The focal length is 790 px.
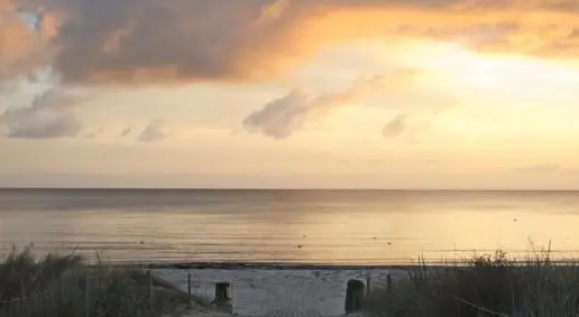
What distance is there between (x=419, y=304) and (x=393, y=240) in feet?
171

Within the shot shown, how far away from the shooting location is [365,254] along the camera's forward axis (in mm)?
53876

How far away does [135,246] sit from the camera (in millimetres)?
54343

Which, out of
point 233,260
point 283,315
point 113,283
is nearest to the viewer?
point 113,283

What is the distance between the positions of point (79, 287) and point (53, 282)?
811 mm

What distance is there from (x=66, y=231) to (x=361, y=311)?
51.7m

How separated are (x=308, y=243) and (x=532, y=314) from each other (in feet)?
177

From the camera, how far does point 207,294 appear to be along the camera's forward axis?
95.5ft

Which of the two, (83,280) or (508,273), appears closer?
(508,273)

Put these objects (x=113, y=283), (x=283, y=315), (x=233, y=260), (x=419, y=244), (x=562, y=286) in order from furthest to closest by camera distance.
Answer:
(x=419, y=244), (x=233, y=260), (x=283, y=315), (x=113, y=283), (x=562, y=286)

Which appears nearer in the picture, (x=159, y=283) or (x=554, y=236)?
(x=159, y=283)

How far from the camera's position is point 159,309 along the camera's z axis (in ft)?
52.2

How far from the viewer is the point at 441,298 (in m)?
11.6

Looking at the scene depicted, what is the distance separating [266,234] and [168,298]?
51468 mm

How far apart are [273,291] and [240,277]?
573 cm

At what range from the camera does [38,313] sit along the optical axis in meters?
11.3

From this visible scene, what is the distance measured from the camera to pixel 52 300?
11829 millimetres

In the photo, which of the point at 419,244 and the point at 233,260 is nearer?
the point at 233,260

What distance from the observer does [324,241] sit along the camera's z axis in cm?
6528

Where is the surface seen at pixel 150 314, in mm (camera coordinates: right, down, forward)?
(-2556, 2880, 14567)

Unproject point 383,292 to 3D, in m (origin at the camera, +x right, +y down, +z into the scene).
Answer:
(2.38, 3.42, 20.05)

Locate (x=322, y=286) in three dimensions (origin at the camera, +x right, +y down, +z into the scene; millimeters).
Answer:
(1453, 5618, 34643)

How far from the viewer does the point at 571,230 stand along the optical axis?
74688 mm
